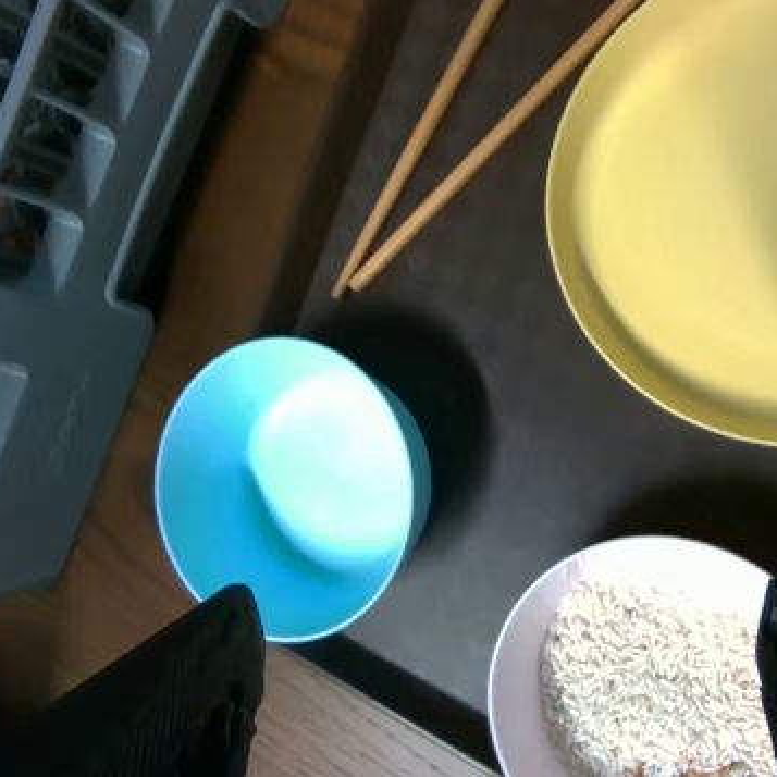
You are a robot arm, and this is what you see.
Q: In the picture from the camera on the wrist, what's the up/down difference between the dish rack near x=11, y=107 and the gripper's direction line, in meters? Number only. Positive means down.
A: -0.057
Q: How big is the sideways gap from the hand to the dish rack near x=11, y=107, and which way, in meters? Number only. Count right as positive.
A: -0.184
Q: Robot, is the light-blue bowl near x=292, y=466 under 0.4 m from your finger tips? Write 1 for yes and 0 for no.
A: 1
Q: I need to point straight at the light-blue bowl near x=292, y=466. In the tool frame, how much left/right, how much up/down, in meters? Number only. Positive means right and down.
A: (-0.096, 0.099)
